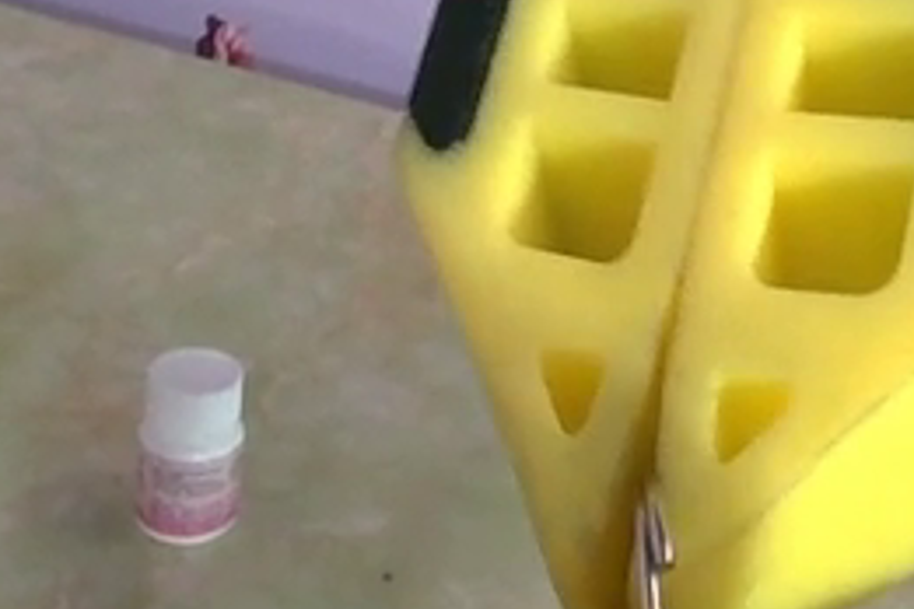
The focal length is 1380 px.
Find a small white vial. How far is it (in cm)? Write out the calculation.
Position in the image: (190, 425)
Edge pixels: (186, 545), (196, 352)
Span in the image = sqrt((196 - 186)^2 + (545 - 352)^2) = 193 px
Physical span ≈ 5.6 cm
Distance = focal length * physical span / span in the image = 1380 * 5.6 / 193 = 40.0 cm
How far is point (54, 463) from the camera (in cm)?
41.4
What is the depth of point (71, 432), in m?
0.430
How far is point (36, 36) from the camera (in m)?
0.727
